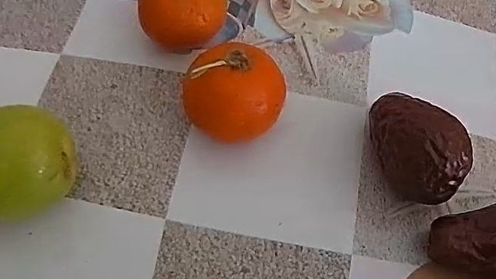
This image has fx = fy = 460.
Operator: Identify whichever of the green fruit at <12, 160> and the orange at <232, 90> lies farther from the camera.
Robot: The orange is the more distant one.
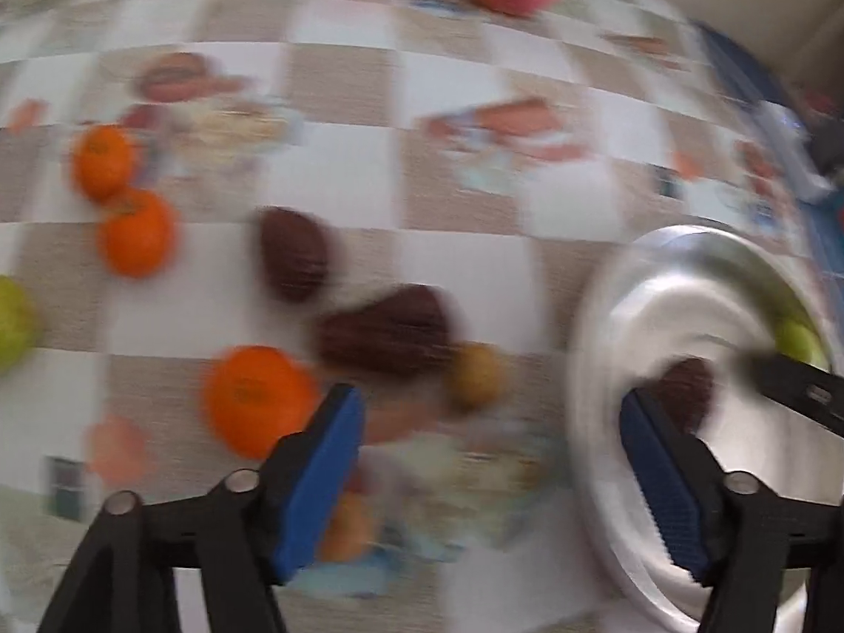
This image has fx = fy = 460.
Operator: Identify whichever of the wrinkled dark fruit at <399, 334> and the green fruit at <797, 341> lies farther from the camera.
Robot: The green fruit is the more distant one.
